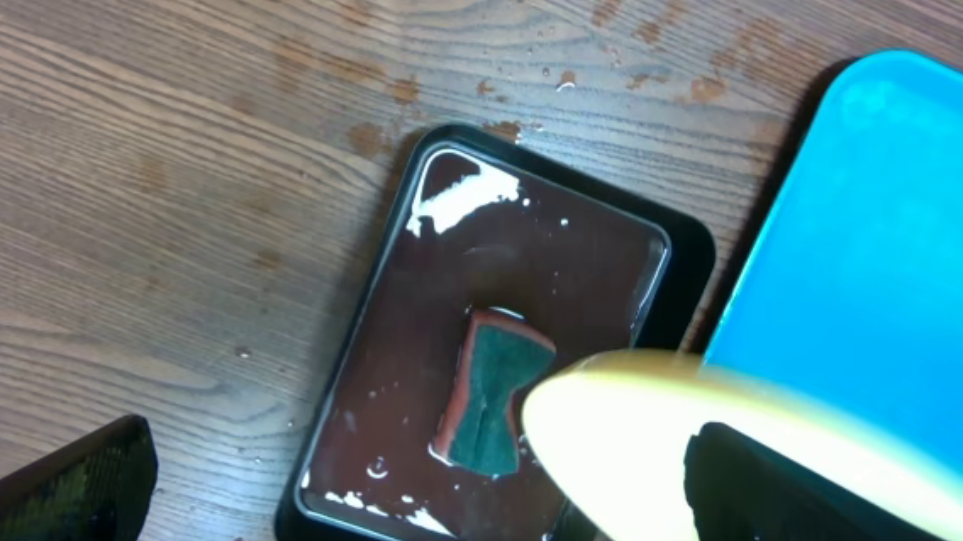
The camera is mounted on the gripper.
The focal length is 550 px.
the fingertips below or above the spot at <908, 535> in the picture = above
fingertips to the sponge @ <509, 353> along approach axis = 19.6 centimeters
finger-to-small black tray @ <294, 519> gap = 29.6 centimeters
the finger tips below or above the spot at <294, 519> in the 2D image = above
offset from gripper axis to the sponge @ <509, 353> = right 5.2 centimeters / down 12.5 centimeters
